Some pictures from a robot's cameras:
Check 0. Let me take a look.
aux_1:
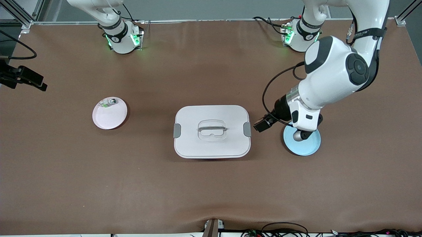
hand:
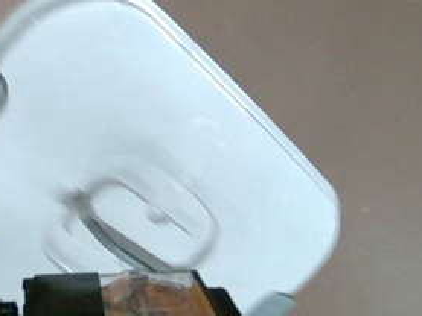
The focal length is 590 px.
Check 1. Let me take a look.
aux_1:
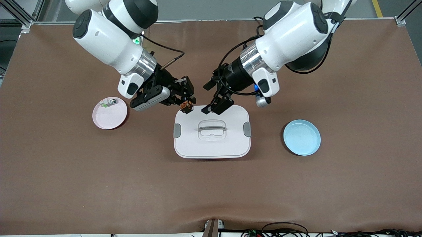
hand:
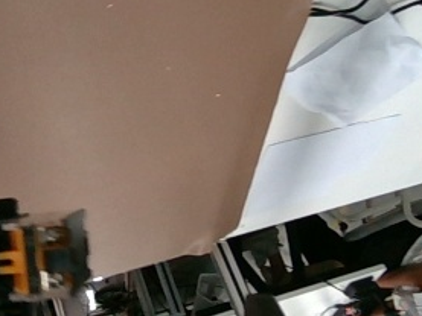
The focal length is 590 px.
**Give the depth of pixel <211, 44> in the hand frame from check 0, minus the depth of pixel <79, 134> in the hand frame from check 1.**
-35.9 centimetres.

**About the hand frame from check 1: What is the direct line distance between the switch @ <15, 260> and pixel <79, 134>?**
62.9 centimetres.

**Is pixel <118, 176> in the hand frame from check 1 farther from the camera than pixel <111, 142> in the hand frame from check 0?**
Yes.

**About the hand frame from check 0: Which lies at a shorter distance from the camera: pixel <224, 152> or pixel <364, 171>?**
Pixel <224, 152>.

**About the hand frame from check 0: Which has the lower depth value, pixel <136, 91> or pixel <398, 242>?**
Pixel <136, 91>.

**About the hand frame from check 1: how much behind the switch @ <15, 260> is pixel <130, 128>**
65.4 centimetres.

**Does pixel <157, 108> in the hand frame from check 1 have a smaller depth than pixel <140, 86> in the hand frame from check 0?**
No.

